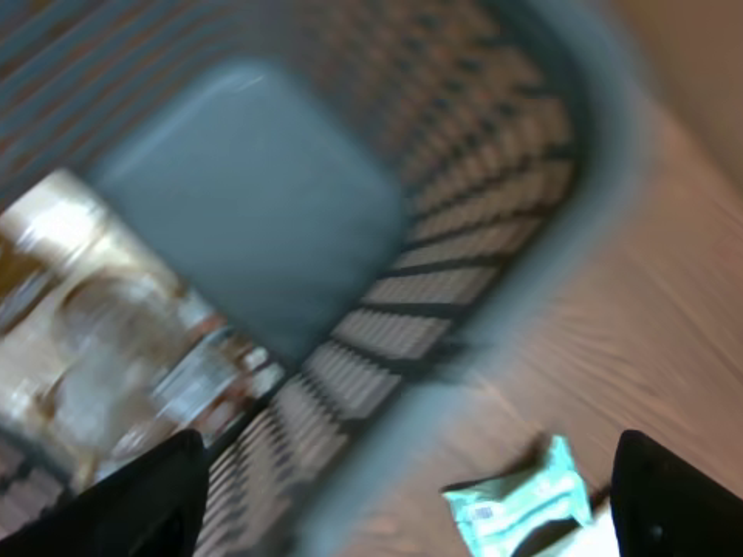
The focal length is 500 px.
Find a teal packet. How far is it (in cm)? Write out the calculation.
Location: (505, 505)
Edge pixels: (460, 530), (579, 476)
Apparent span = sqrt((579 - 460)^2 + (530 - 476)^2) = 131 px
Real span ≈ 12.1 cm
Depth = focal length * real span / apparent span = 500 * 12.1 / 131 = 46.2 cm
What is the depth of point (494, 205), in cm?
32.3
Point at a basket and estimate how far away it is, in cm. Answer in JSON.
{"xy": [361, 153], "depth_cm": 45.4}
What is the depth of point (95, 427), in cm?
37.0
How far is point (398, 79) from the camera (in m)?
0.335
